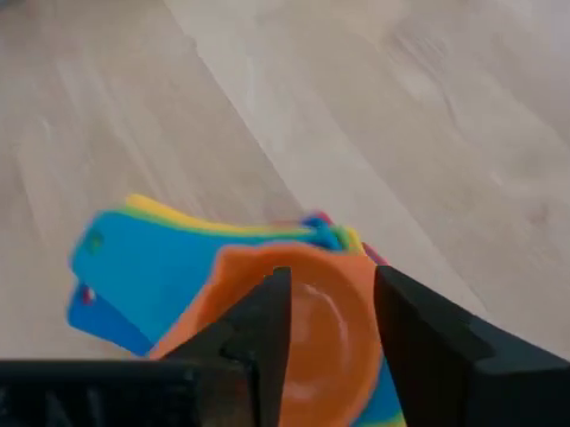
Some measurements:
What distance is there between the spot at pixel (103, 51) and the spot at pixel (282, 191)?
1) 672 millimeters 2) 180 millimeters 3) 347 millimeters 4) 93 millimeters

2

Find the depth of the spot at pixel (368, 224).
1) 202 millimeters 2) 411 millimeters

1

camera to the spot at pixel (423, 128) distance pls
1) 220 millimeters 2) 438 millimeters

1

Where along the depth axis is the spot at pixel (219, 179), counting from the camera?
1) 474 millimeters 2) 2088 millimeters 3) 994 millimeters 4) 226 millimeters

4

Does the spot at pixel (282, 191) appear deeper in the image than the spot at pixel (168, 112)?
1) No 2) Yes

1

